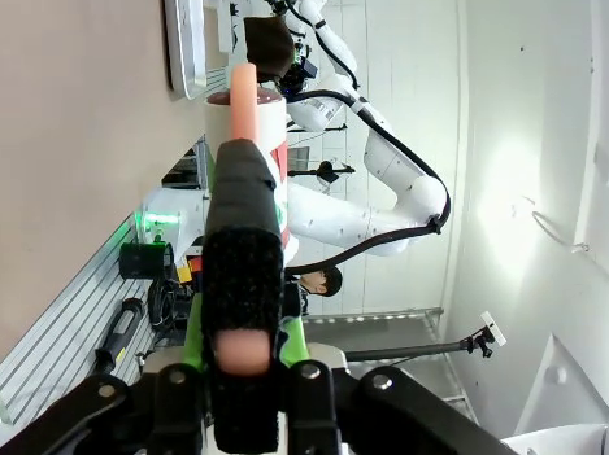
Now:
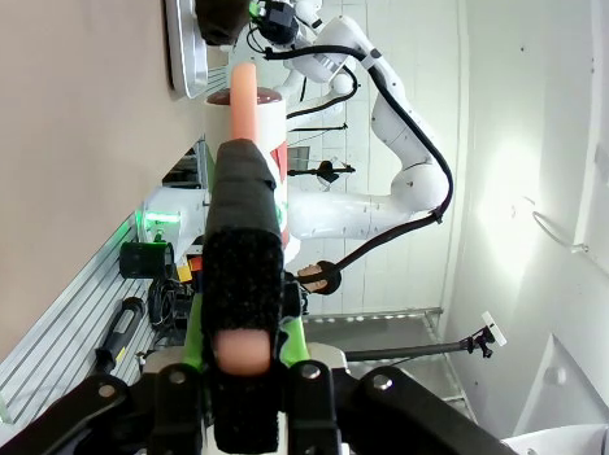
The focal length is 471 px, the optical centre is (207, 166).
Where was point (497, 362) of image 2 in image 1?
[498, 361]
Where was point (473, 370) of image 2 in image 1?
[473, 369]
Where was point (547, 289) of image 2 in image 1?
[547, 289]
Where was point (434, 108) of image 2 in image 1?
[433, 108]
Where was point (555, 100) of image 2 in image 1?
[554, 100]
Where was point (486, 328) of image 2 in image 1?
[485, 328]
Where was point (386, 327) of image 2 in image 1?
[386, 327]
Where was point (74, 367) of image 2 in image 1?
[74, 367]
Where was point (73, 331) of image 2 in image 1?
[73, 331]
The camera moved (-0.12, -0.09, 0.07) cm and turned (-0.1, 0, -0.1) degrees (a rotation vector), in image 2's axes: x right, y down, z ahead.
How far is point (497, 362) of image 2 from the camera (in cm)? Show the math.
In image 1: (498, 361)
Lens distortion: too large to triangulate
Depth ≈ 272.2 cm
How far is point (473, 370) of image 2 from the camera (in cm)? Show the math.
In image 1: (473, 369)
Lens distortion: too large to triangulate
Depth ≈ 311.3 cm
